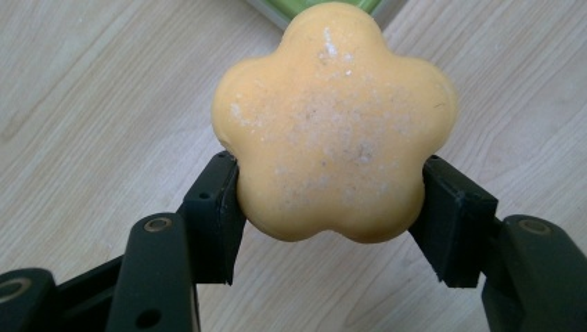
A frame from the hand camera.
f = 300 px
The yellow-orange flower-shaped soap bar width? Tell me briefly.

Around 6.3 centimetres, I'd say.

